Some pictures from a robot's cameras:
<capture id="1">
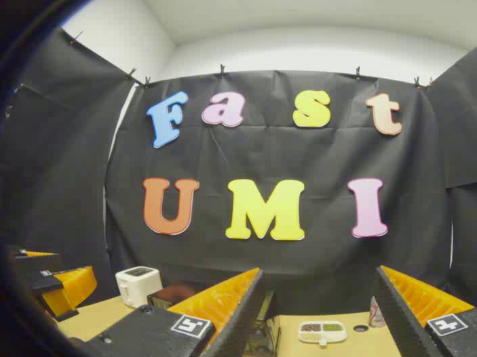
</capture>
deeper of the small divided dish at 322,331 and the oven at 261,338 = small divided dish
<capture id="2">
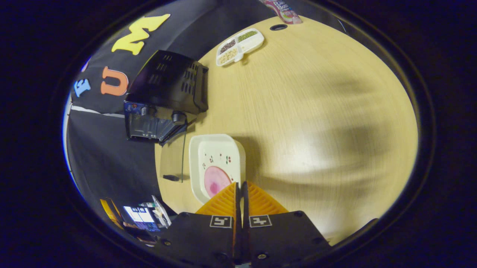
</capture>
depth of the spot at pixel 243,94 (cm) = 21.3
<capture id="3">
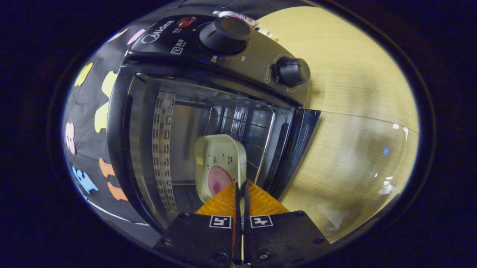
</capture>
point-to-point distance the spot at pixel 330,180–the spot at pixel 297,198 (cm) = 5.9
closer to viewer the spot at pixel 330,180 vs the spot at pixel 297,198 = spot at pixel 330,180
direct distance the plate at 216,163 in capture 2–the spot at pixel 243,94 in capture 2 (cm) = 15.1
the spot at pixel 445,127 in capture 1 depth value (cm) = 72.6
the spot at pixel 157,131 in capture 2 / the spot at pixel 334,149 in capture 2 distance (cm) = 57.4
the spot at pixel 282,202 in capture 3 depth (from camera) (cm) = 15.5
